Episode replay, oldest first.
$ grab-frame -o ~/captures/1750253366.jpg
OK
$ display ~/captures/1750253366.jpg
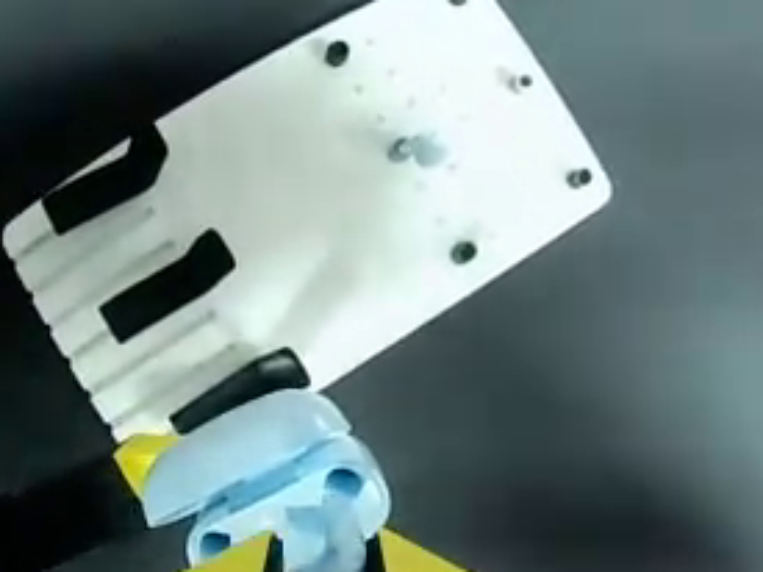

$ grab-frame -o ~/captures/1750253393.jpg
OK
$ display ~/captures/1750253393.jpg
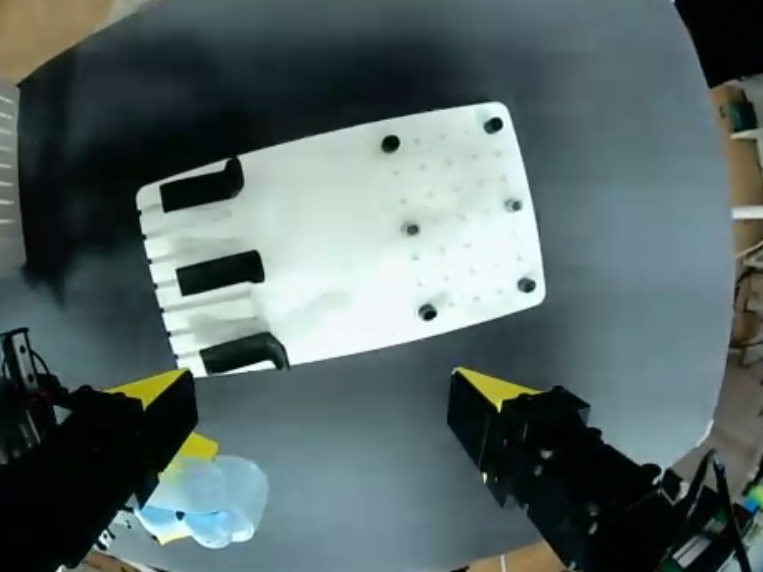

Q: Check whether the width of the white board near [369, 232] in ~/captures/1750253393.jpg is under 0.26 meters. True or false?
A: true
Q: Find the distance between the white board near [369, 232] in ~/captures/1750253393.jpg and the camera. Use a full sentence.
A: The white board near [369, 232] in ~/captures/1750253393.jpg has a depth from the camera of 0.242 meters.
